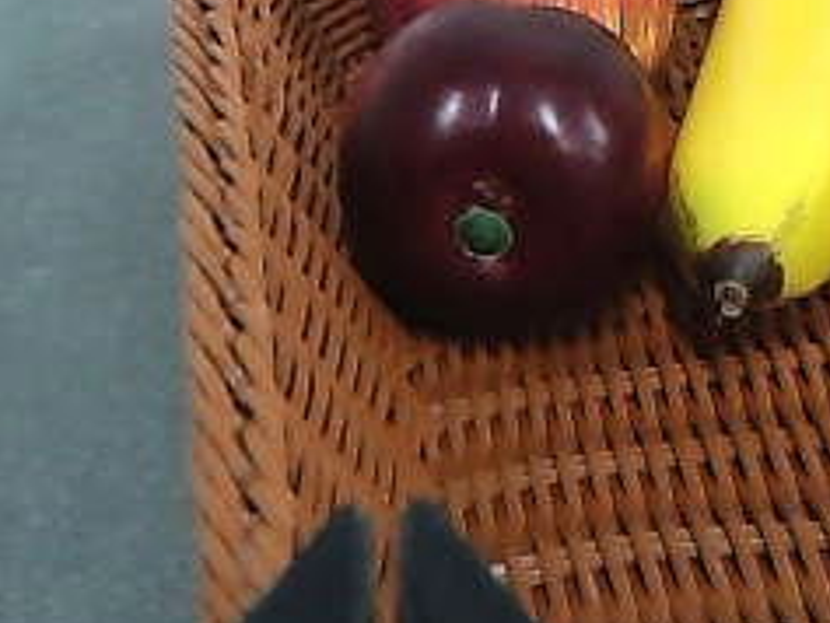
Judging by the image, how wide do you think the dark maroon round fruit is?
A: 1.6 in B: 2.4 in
B
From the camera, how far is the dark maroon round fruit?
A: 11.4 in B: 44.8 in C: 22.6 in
A
